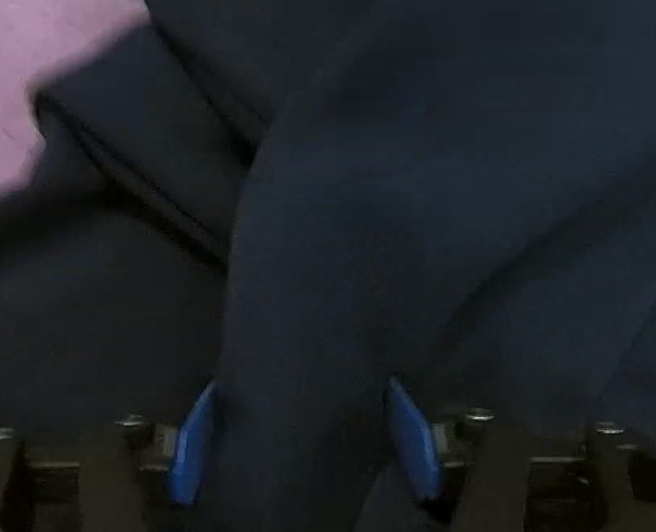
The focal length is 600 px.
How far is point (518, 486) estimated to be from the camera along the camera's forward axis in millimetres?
70

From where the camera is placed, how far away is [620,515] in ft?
0.198

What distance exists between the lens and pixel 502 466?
7.6cm

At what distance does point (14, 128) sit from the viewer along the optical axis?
288mm

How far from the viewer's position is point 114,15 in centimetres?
33.2

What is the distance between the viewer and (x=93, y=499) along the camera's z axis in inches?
2.60

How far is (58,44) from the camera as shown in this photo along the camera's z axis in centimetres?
32.3
